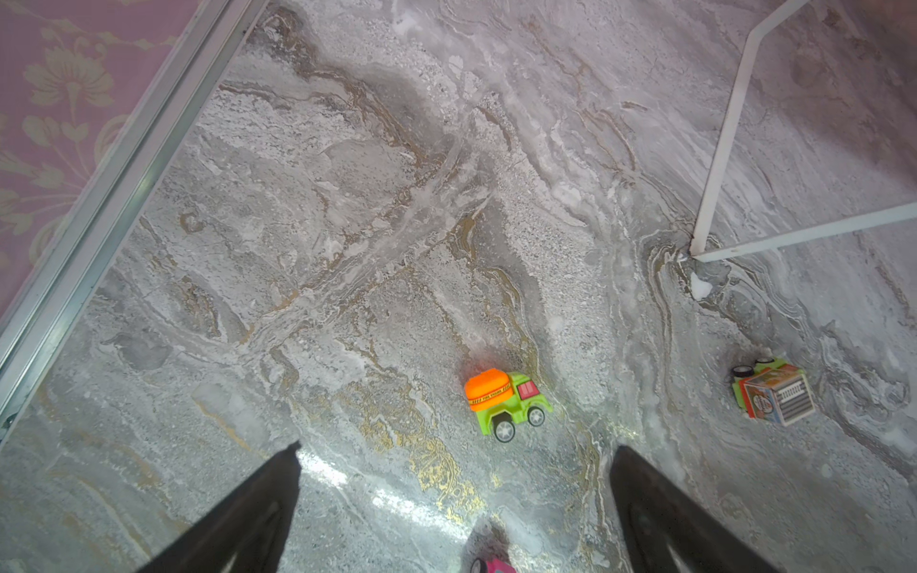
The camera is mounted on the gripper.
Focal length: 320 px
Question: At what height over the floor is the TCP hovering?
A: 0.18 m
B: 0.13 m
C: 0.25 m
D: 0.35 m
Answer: B

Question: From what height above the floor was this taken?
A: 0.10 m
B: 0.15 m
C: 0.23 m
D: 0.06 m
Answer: C

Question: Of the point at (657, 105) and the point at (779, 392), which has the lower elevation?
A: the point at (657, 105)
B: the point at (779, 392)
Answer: A

